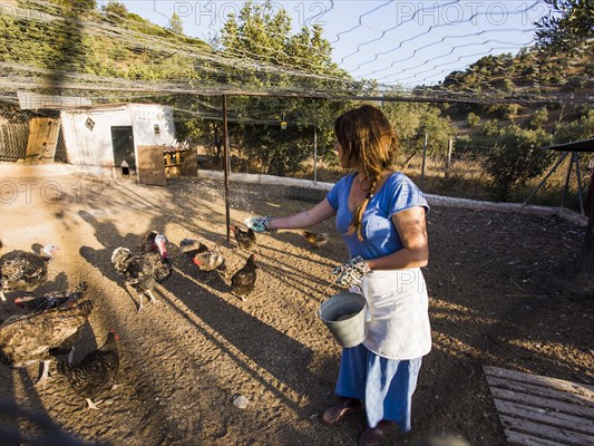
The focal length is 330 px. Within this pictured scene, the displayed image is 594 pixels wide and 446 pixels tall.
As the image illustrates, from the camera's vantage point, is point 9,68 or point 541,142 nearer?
point 9,68

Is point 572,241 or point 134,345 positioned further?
point 572,241

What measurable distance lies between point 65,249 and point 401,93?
6.59 meters

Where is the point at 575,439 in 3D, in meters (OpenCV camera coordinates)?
(2.13, 1.66, 2.62)

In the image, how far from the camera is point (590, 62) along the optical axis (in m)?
3.72

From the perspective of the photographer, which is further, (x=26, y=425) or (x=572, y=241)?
(x=572, y=241)

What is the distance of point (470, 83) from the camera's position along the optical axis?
15.7 feet

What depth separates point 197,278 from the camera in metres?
5.37

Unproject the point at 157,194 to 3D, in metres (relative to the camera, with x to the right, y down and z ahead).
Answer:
(-4.43, -0.90, 10.29)

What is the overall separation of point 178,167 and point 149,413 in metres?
11.4

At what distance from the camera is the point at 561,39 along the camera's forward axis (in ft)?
10.9

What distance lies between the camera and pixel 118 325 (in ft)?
13.4

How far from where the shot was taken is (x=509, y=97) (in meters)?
4.39

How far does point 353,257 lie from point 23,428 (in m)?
2.97

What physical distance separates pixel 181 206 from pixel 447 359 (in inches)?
303

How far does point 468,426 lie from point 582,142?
6.88 meters

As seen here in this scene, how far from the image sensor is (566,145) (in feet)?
24.3

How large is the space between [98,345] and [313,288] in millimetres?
2932

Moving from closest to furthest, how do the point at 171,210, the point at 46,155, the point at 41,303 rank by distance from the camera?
1. the point at 41,303
2. the point at 171,210
3. the point at 46,155

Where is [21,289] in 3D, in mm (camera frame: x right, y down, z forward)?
(-3829, 922, 4432)

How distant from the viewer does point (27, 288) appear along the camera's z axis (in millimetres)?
4451

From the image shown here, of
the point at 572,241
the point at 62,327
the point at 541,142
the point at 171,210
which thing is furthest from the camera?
the point at 541,142

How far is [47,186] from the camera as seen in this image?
33.8ft
